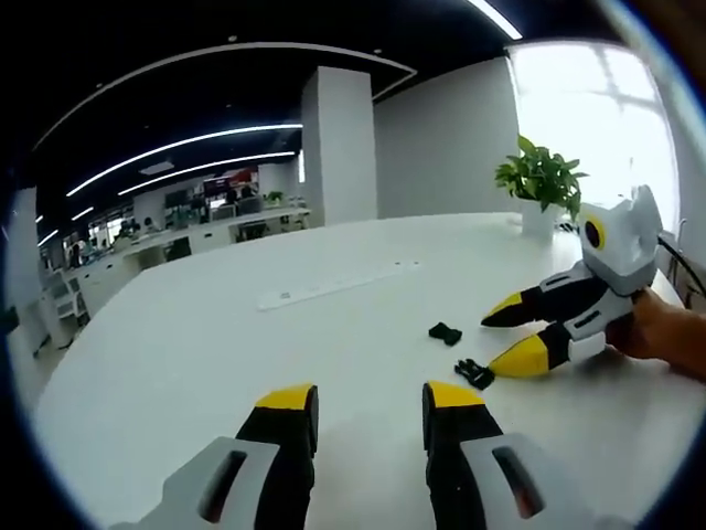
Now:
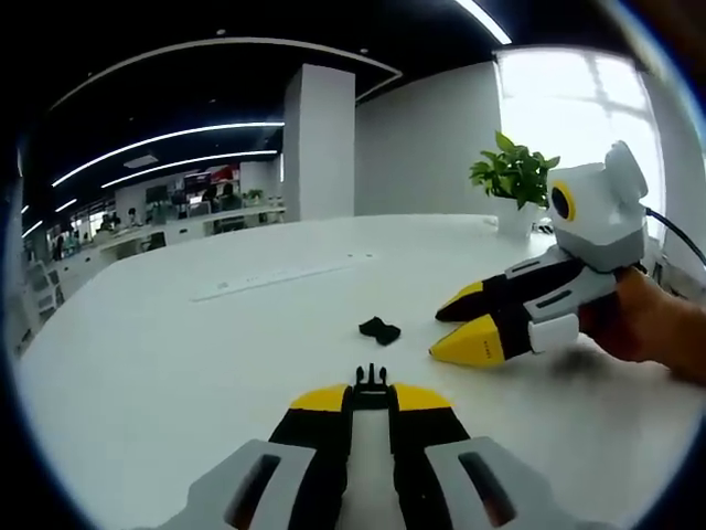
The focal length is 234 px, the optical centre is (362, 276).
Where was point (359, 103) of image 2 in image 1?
[375, 102]
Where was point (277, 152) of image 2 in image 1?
[295, 154]
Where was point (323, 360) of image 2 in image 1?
[405, 362]
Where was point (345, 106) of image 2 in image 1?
[363, 106]
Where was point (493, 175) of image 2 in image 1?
[517, 177]
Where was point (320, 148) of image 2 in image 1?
[340, 149]
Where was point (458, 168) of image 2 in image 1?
[477, 163]
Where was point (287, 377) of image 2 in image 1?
[379, 378]
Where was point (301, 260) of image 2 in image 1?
[351, 267]
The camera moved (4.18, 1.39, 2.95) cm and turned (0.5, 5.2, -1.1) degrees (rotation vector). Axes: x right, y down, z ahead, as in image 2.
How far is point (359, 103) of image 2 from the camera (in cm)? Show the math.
Same point in image 1: (375, 102)
Lens distortion: too large to triangulate
Estimated depth ~ 309.7 cm
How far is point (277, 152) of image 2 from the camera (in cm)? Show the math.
Same point in image 1: (295, 154)
Lens distortion: too large to triangulate
Estimated depth ~ 413.8 cm
